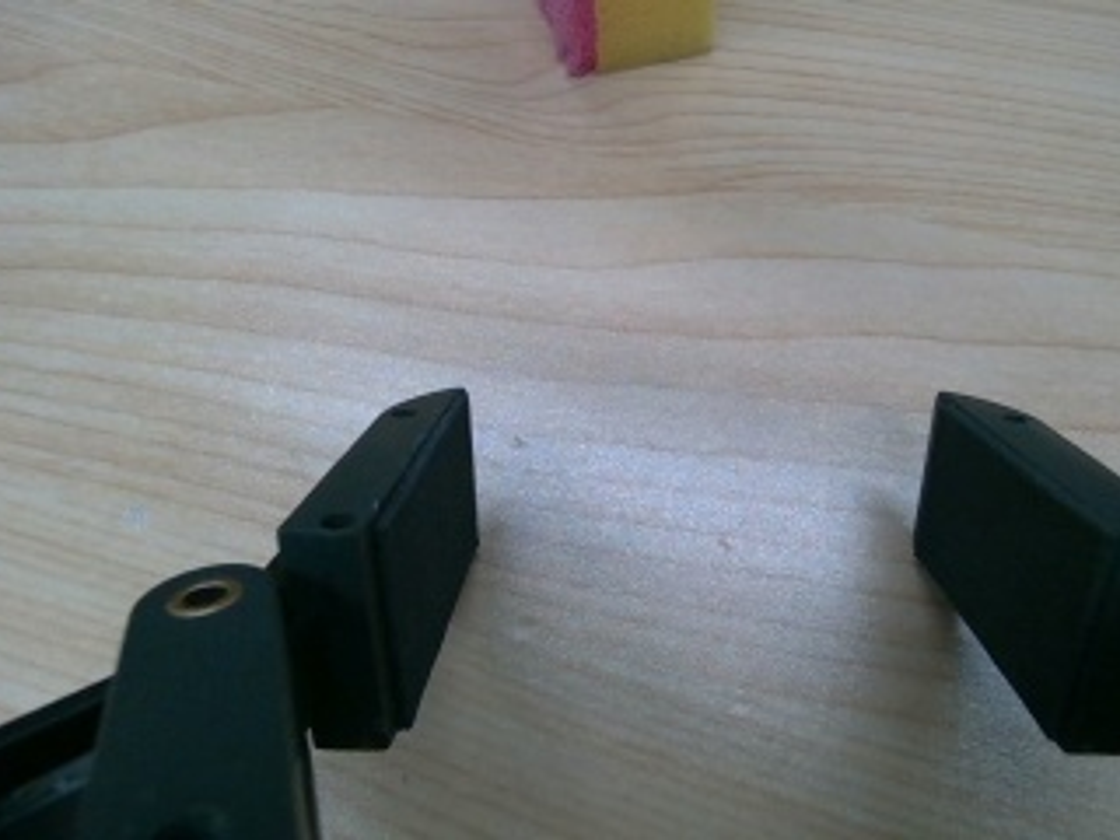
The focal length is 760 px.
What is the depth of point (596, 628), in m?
0.101
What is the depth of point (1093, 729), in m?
0.069
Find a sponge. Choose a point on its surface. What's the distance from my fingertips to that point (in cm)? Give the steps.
Where the fingertips would meet: pixel (695, 464), depth ≈ 11.2 cm
Sponge: pixel (635, 43), depth ≈ 15.0 cm
Ahead = object depth - fingertip depth = 15.0 - 11.2 = 3.8 cm
Right of the fingertips ≈ -0.9 cm
Down from the fingertips ≈ -8.1 cm
Total distance = √(ahead² + right² + down²) = √(3.8² + (-0.9)² + (-8.1)²) = 9.0 cm
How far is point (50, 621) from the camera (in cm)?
10.1
